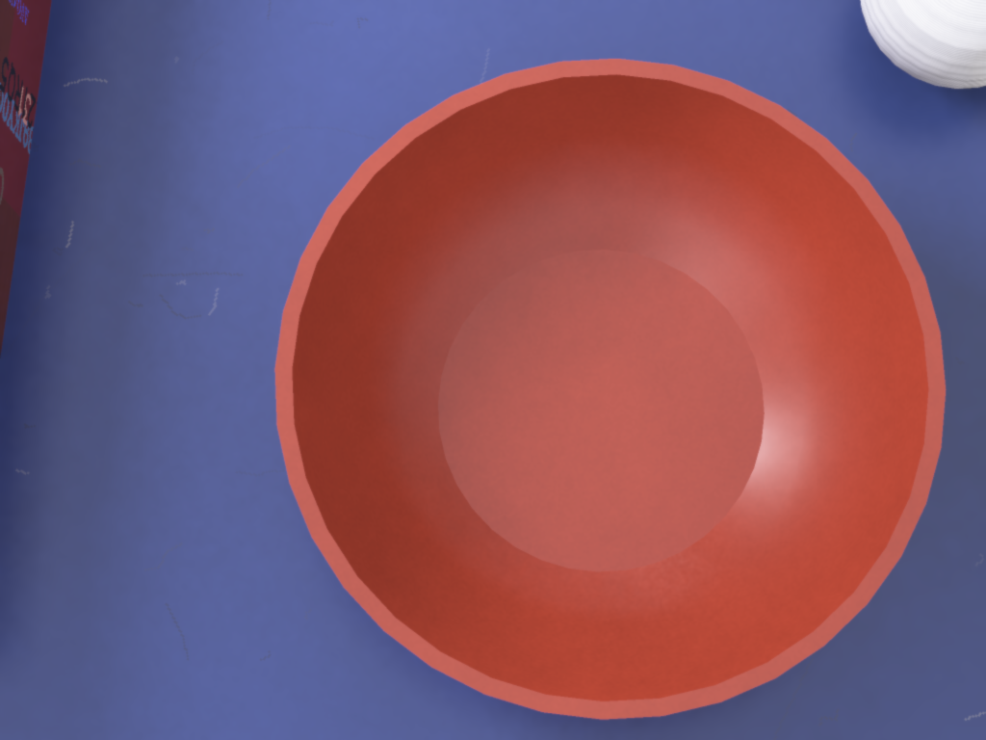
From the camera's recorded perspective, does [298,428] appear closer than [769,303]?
Yes

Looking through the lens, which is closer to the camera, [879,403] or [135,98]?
[879,403]

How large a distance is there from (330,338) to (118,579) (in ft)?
0.208

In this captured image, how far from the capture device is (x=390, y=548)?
374 millimetres

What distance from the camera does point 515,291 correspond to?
39.9cm

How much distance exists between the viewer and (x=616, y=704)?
1.160 feet

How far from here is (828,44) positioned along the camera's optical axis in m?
0.412

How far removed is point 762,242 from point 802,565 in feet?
0.203

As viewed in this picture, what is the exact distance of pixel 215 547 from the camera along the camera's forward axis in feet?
1.292

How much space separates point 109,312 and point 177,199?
0.026 meters

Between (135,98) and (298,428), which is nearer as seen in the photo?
(298,428)

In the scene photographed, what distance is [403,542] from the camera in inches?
14.86

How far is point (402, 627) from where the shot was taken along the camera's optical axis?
1.168 ft

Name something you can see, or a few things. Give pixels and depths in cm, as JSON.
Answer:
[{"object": "bowl", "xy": [609, 388], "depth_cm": 39.5}]

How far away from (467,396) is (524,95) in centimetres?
5.9

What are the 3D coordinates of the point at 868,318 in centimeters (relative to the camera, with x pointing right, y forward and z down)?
(6.9, 37.9, -0.9)

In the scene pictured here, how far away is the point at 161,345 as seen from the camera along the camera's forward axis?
1.316 feet

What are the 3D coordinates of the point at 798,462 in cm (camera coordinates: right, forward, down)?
(5.7, 38.8, 1.7)
